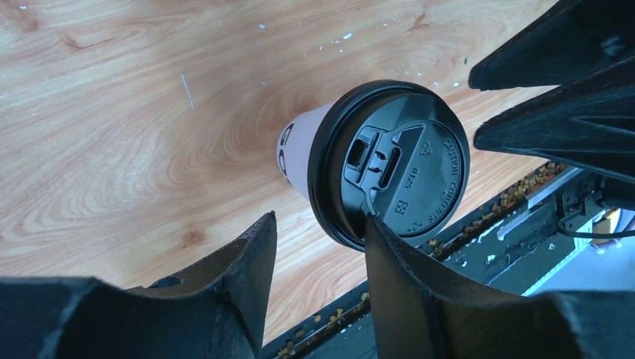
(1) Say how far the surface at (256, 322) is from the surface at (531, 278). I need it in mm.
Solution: 441 mm
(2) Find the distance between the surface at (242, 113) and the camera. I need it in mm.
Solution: 237 mm
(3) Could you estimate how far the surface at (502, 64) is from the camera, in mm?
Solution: 153 mm
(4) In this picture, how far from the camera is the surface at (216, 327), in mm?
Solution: 62 mm
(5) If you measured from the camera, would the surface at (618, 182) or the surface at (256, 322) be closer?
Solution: the surface at (256, 322)
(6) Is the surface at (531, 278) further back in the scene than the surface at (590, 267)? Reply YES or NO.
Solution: NO
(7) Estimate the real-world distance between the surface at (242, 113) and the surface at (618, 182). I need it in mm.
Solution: 488 mm
